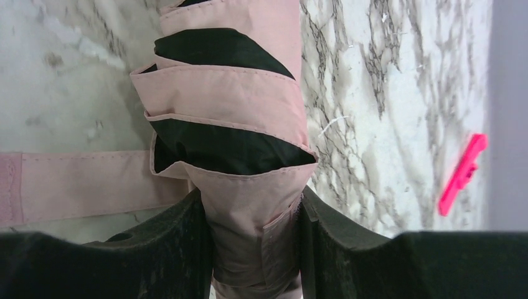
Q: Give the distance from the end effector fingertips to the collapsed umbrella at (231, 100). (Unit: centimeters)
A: 6.6 centimeters
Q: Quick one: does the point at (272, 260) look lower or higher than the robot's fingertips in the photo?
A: lower
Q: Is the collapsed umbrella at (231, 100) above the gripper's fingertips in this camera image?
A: yes
